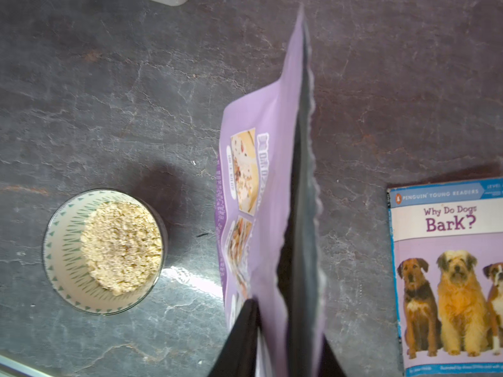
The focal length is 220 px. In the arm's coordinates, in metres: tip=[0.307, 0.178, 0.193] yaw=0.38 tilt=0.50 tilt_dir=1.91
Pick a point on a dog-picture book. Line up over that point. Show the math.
Dog-picture book: pixel (454, 223)
Where the gripper would land: (274, 311)
Gap right in the image: about 0.233 m
Gap up in the image: about 0.018 m
Image right, in the arm's axes = (cos(yaw), sin(yaw)) = (cos(0.38), sin(0.38)) = (0.929, 0.371)
Image up, in the arm's axes = (-sin(yaw), cos(yaw)) = (-0.371, 0.929)
Move = gap right * image right + gap up * image up = 0.233 * (0.929, 0.371) + 0.018 * (-0.371, 0.929) = (0.210, 0.103) m
Target = tip + move = (0.307, 0.178) + (0.210, 0.103) = (0.517, 0.281) m
Distance to move = sqrt(0.210^2 + 0.103^2) = 0.234 m
Lined up already (within 0.02 m)? 0.234 >= 0.02, so no
